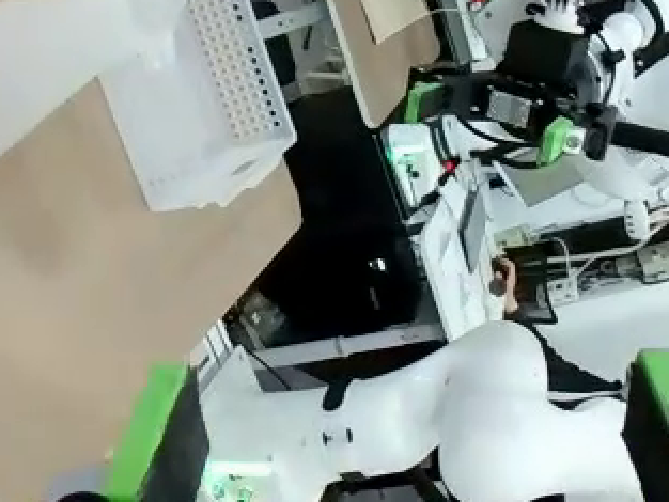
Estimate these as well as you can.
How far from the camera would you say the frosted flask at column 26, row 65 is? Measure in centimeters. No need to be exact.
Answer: 41 centimetres.
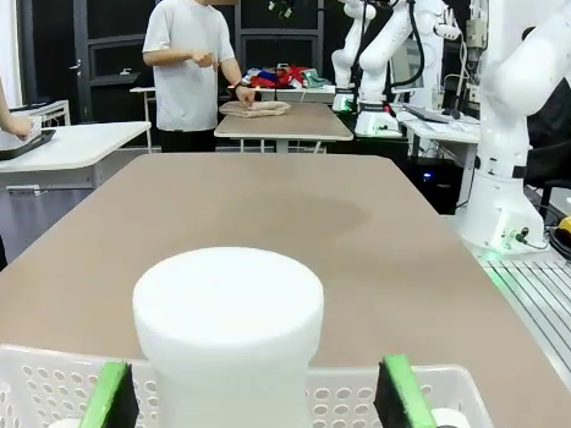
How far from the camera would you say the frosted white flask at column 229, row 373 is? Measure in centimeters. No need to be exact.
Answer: 9 centimetres.
